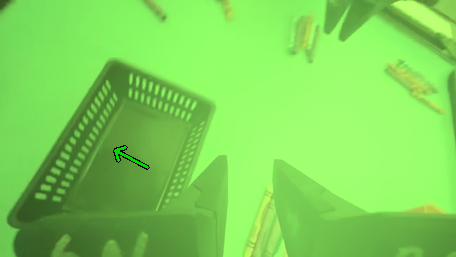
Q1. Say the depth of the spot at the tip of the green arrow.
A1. Approximately 246 mm.

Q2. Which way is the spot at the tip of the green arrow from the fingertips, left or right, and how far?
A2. Left: 135 mm.

